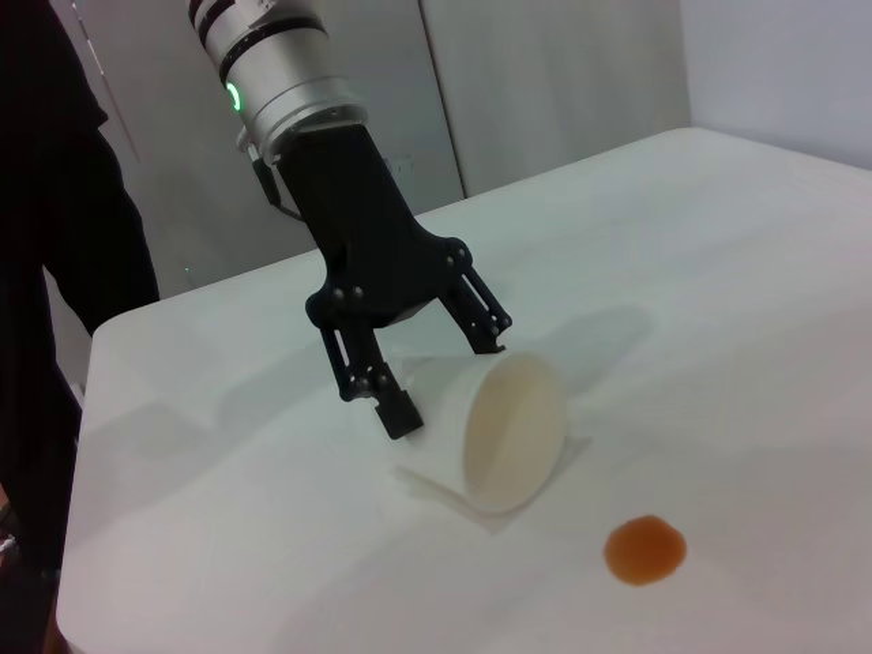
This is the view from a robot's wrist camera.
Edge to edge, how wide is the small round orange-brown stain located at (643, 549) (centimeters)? 3.4 centimeters
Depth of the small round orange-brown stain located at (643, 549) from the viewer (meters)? 0.339 meters
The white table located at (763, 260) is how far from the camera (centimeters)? 54.5 centimeters
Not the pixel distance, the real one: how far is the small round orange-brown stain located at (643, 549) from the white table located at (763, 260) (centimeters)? 27.8 centimeters
